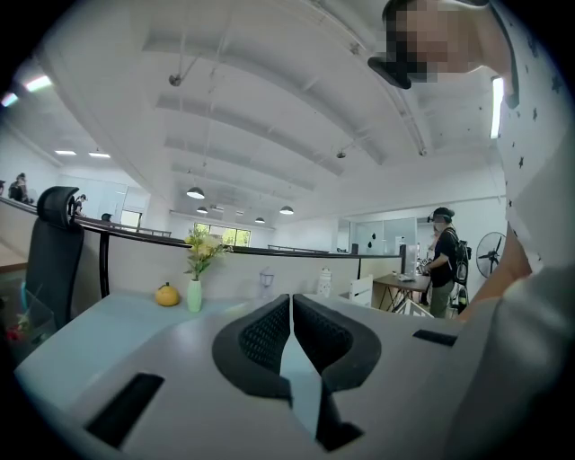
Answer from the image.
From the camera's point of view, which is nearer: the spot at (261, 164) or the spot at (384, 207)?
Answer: the spot at (384, 207)
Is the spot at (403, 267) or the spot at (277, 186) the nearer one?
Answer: the spot at (403, 267)
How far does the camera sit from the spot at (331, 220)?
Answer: 4.6 metres
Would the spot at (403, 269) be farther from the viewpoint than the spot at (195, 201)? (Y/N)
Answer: N
